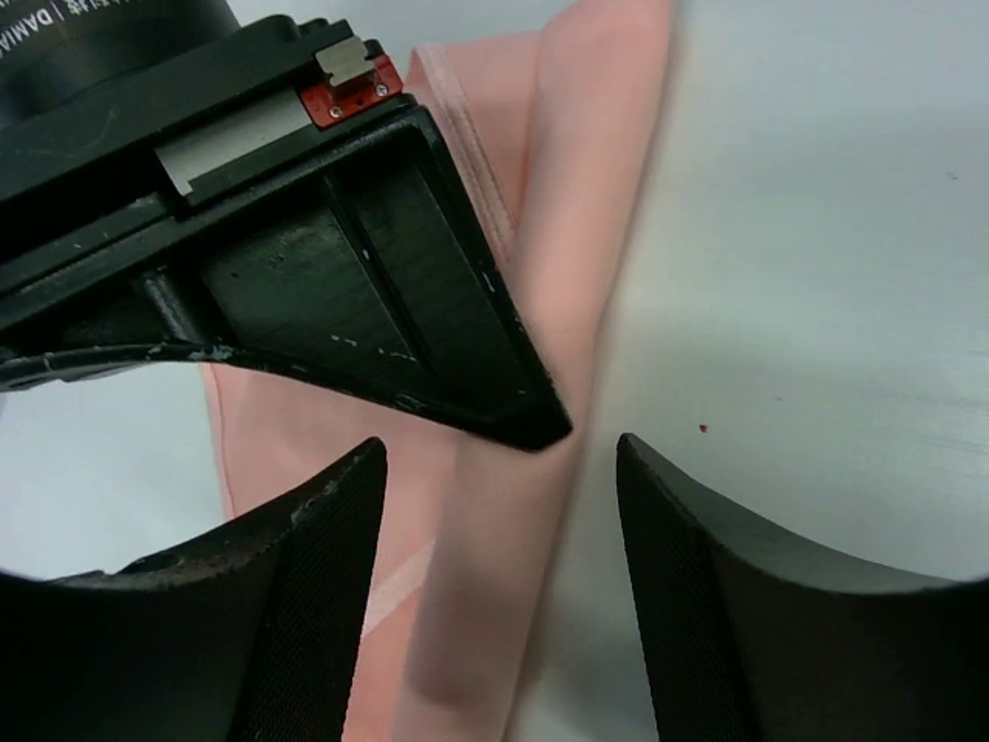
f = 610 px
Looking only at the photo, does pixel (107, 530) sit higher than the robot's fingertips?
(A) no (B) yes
A

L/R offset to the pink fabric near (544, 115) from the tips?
right 1.4 centimetres

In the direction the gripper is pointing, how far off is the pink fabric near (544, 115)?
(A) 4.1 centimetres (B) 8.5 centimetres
B

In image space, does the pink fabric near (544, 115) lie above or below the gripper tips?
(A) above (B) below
A

